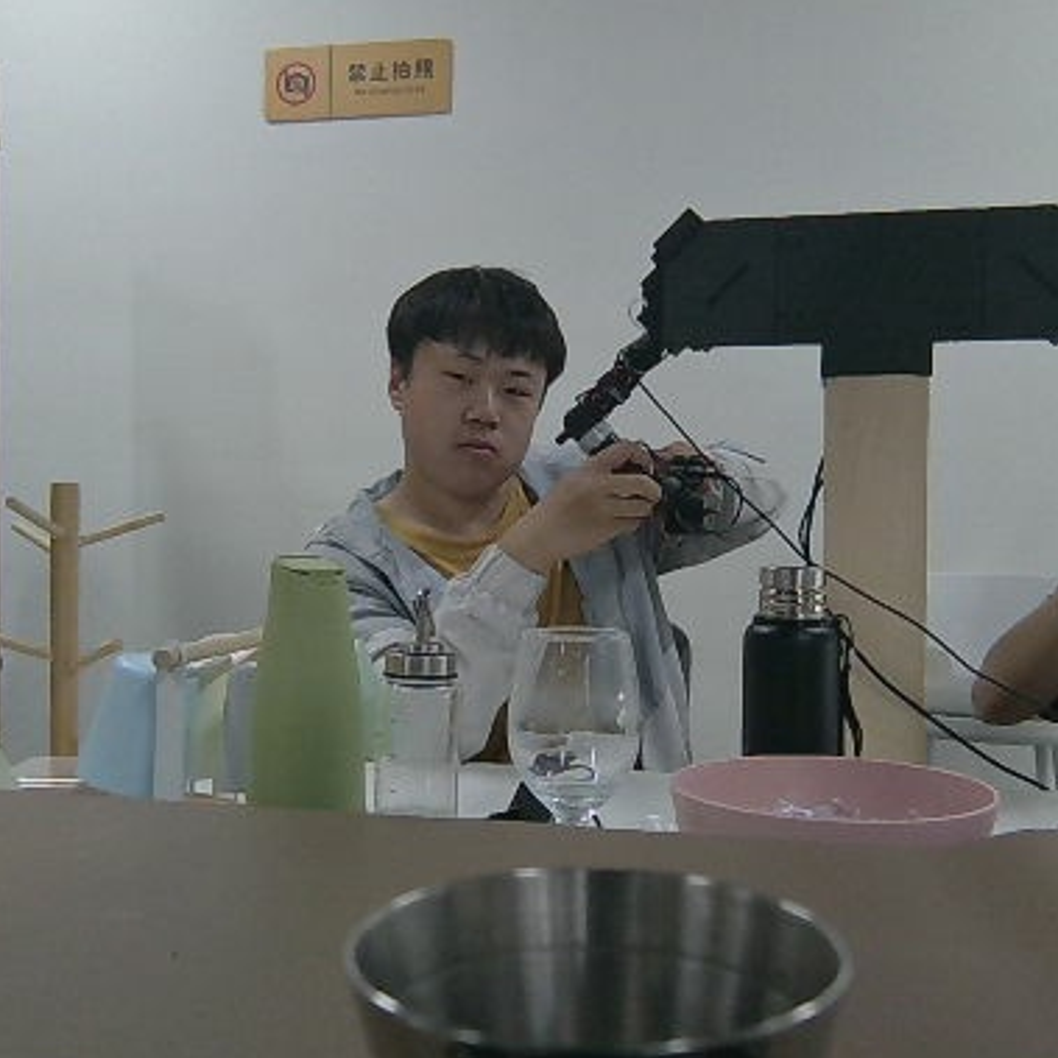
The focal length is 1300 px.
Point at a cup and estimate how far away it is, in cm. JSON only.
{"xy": [601, 1011], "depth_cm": 23.2}
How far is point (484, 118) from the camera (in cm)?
260.3
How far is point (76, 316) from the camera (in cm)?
276.4
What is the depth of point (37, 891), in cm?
53.8
